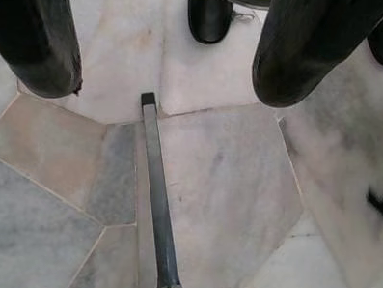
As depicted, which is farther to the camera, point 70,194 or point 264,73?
point 70,194

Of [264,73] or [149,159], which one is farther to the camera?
[149,159]

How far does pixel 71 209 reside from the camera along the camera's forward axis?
0.655m

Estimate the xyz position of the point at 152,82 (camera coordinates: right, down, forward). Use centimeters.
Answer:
(-6.3, -10.0, 63.3)

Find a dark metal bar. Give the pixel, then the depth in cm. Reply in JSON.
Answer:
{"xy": [158, 222], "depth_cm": 56.4}

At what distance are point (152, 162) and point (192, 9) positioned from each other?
244mm

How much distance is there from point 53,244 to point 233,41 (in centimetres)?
45.2

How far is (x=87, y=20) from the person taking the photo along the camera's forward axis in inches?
23.78

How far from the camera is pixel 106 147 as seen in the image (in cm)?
64.4

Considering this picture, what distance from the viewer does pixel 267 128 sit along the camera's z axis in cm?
67.0

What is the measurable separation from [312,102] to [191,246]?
0.317 m

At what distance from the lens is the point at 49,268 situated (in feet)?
2.189

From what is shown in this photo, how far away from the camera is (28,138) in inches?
24.79

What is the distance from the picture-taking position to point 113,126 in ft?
2.097

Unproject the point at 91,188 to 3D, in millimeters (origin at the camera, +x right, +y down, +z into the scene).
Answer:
(-168, 75, 653)

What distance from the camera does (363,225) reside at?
2.345ft

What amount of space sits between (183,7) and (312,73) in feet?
1.870
